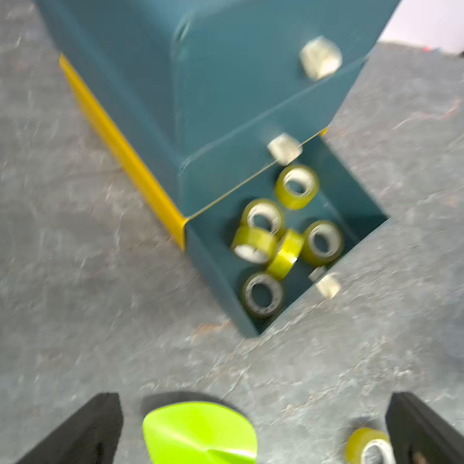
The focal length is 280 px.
For the yellow-green tape roll located at (297, 174), give the up-or-down offset from the gripper's boresight in the wrist image. Give it in meters.
0.006 metres up in the wrist view.

lateral delta fingertips to the bottom drawer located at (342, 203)
Give it in meters.
Approximately 0.112 metres right.

How much more must the gripper move forward for its fingers to be level with the bottom drawer? Give it in meters.
Roughly 0.263 metres.

On which side, left or right, of the fingers is the yellow-green tape roll located at (297, 174)?
My answer: right.

